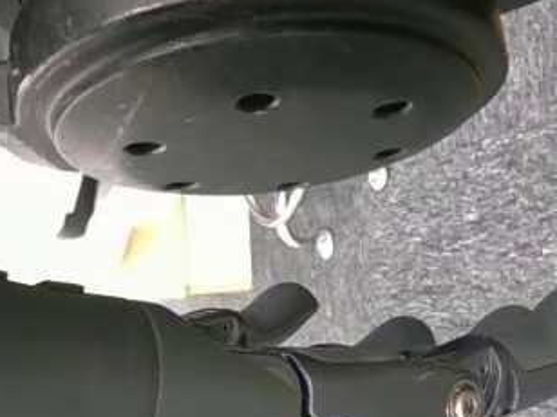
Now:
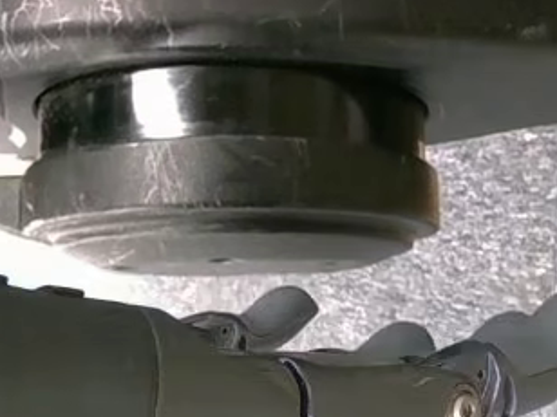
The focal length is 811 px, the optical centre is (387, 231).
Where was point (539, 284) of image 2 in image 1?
out of view
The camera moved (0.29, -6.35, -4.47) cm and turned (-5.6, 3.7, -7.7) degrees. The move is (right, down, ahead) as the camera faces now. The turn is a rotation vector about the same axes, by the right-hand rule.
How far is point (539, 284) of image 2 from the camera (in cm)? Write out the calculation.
Match in image 1: out of view, so can't triangulate
Depth by eye ≈ 83.5 cm
